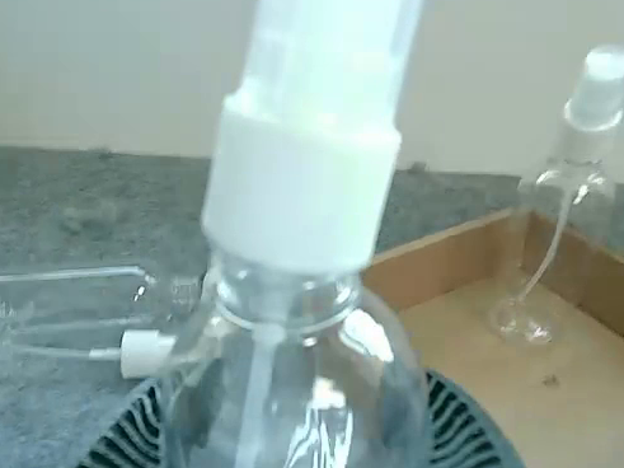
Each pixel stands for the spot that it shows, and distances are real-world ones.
distance the spot at pixel (229, 10) and the spot at pixel (37, 440)
12.4 inches
What distance separates the spot at pixel (4, 434) from the camera?
10.2 inches
Let me check the distance from the spot at pixel (319, 378) to the spot at pixel (8, 349).
10.9 inches
How far does the spot at pixel (550, 4) lie from the point of view of this shot?
15.4 inches
From where this photo was taken, how far away is the spot at pixel (37, 440)?
10.0 inches
